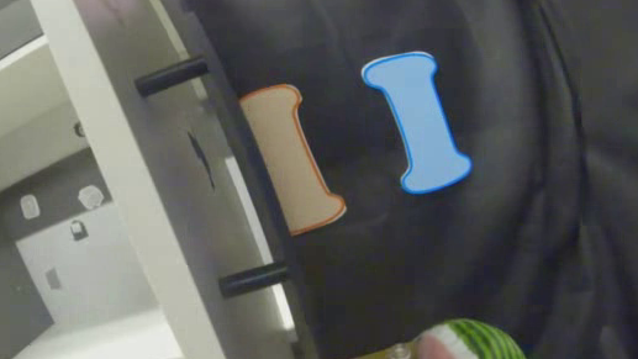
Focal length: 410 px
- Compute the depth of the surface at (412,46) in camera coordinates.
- 0.580m
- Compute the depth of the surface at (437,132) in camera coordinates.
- 0.597m
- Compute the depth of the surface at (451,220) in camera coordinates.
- 0.620m
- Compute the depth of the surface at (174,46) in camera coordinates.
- 0.324m
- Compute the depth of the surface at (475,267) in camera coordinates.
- 0.634m
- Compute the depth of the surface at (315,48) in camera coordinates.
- 0.583m
